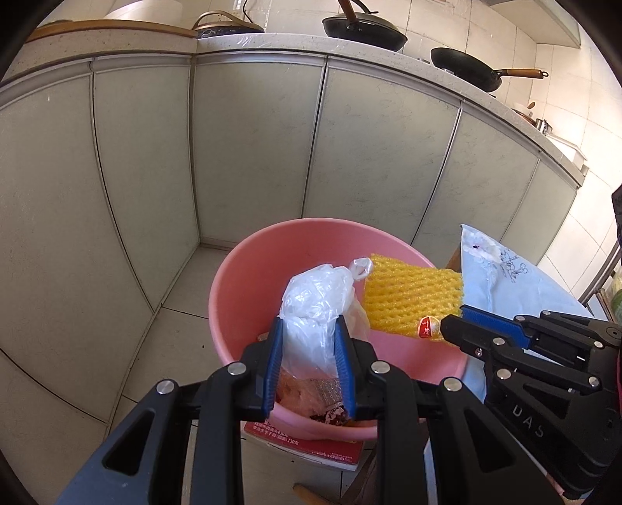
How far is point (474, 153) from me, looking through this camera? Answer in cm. 55.3 centimetres.
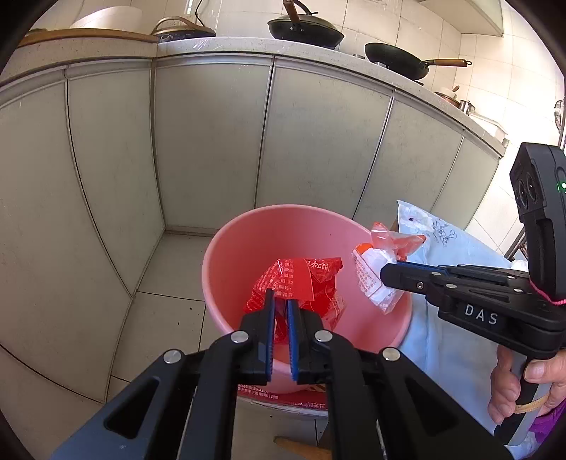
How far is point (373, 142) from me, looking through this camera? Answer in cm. 64.8 centimetres.
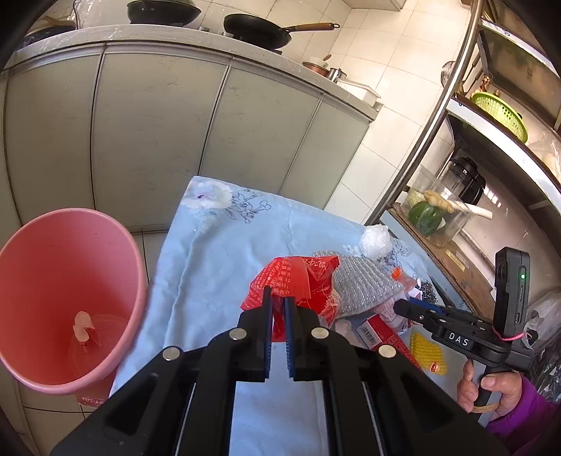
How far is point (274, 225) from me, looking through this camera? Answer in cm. 33.8 centimetres.
